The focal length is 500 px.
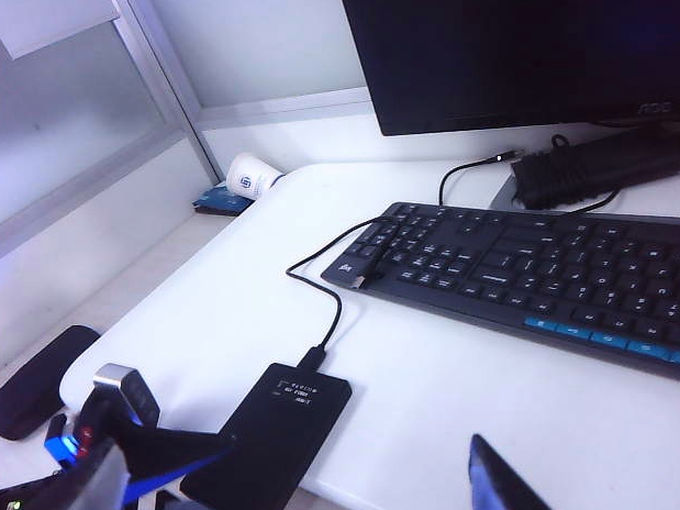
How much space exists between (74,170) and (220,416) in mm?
543

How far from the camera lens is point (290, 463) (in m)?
0.343

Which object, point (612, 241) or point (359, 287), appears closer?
point (612, 241)

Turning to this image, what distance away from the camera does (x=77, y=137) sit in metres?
0.774

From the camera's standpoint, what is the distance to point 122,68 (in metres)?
0.815

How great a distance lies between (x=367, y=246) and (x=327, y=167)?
0.949 feet

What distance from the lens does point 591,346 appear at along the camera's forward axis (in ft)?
1.082

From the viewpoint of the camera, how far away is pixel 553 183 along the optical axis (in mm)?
486

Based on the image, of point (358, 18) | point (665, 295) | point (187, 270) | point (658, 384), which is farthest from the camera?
point (187, 270)

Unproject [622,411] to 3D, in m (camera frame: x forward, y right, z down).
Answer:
(0.307, 0.174, 0.096)

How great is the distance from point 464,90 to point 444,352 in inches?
10.22

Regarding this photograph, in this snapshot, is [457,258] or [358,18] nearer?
[457,258]

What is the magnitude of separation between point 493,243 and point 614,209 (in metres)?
0.121

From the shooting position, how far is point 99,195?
784mm

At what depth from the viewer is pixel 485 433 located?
326mm

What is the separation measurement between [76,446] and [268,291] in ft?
0.867

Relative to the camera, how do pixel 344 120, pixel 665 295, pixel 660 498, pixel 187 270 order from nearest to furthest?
1. pixel 660 498
2. pixel 665 295
3. pixel 187 270
4. pixel 344 120

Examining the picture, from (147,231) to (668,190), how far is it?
744 millimetres

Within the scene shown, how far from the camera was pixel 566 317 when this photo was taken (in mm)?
354

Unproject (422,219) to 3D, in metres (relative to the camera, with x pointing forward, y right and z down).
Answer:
(0.517, 0.086, -0.037)

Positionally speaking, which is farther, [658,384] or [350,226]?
[350,226]

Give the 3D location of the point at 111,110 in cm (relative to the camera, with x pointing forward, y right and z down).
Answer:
(81.0, -36.7, -23.2)

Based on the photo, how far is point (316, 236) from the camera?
604 millimetres
